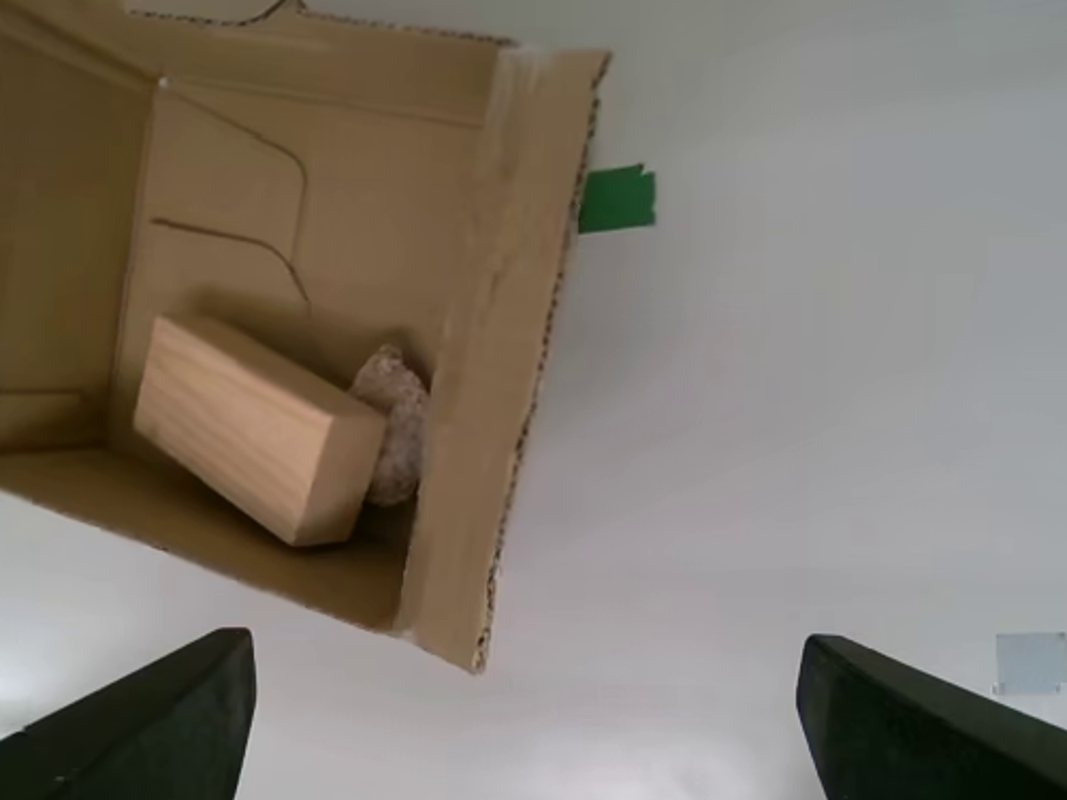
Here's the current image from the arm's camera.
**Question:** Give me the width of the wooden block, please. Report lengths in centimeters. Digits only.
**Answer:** 6.6

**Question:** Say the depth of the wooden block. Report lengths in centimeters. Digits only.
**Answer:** 35.3

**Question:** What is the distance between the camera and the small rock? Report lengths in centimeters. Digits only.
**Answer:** 36.7

